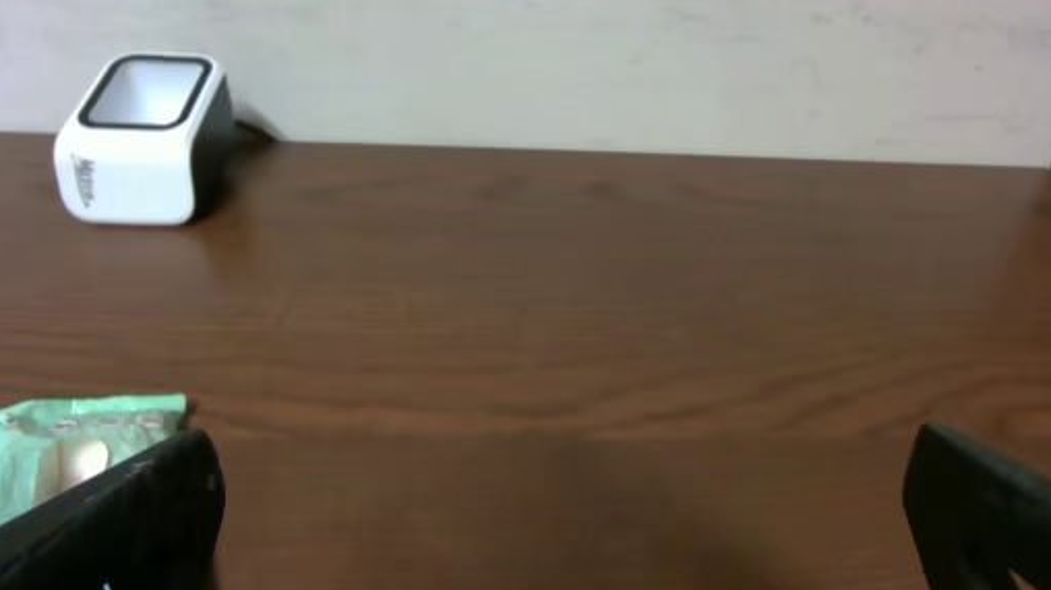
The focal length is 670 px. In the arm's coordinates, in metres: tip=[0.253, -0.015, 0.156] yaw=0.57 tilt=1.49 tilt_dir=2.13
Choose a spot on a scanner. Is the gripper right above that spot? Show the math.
Scanner: at (143, 139)
Spot straight below the gripper: below the image
Offset right in the image ~ -0.257 m
Offset up in the image ~ 0.332 m
Image right, in the arm's axes = (cos(yaw), sin(yaw)) = (cos(0.57), sin(0.57)) = (0.842, 0.540)
Image up, in the arm's axes = (-sin(yaw), cos(yaw)) = (-0.540, 0.842)
Move = offset right * image right + offset up * image up = -0.257 * (0.842, 0.540) + 0.332 * (-0.540, 0.842) = (-0.396, 0.141) m
New position = tip + move = (0.253, -0.015) + (-0.396, 0.141) = (-0.143, 0.126) m
Distance to move = sqrt((-0.396)**2 + 0.141**2) = 0.420 m
Lined up (within 0.02 m)? 0.420 >= 0.02, so no
